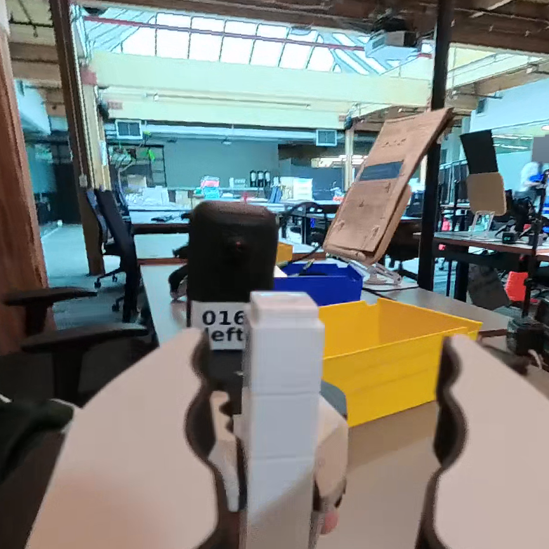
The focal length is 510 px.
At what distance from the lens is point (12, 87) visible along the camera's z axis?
1.88m

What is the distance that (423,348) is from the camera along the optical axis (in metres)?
0.62

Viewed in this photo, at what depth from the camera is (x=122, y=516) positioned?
0.240ft

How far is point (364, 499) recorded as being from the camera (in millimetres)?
438

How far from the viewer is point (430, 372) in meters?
0.64

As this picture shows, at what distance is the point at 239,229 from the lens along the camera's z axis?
267mm
